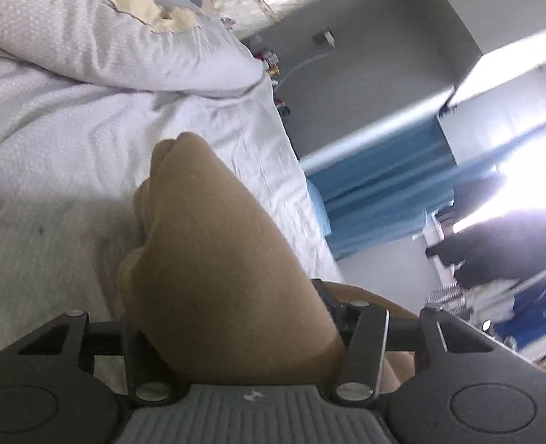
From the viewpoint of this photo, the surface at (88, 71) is 0.31 m away.
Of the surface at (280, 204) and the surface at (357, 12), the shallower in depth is the surface at (280, 204).
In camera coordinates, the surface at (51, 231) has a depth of 0.23 m.
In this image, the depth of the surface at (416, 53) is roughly 1.45 m.
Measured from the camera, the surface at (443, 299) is 2.19 m away.
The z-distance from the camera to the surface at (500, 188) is 1.88 m.
